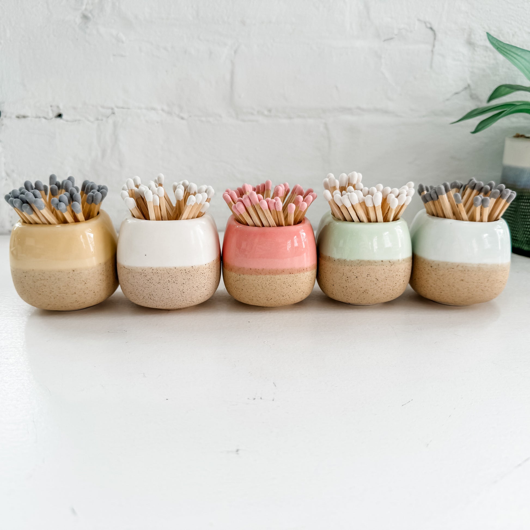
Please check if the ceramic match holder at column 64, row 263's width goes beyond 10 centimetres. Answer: No.
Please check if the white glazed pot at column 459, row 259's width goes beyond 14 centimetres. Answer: No.
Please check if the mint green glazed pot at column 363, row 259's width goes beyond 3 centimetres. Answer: Yes.
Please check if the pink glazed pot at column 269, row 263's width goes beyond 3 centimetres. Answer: Yes.
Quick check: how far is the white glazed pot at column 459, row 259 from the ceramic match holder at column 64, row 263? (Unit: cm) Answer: 23.5 centimetres.
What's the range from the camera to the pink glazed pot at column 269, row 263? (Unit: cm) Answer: 44.2 centimetres.
